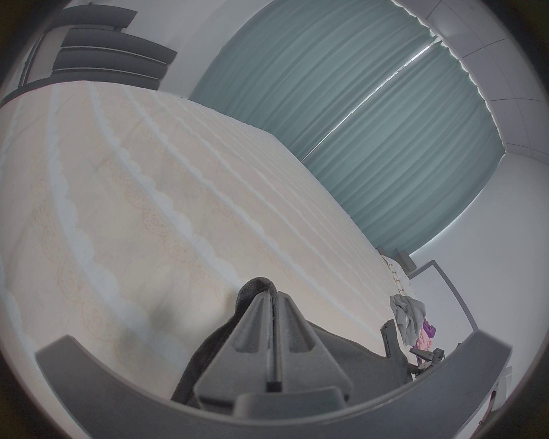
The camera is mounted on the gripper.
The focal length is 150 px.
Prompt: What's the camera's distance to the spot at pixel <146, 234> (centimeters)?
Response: approx. 9.5 centimeters

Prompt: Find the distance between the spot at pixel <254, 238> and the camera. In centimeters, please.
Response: approx. 18.7 centimeters

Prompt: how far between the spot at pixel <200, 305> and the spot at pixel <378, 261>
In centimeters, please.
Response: approx. 109.2 centimeters

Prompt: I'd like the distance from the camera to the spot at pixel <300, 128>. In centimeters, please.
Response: approx. 131.4 centimeters

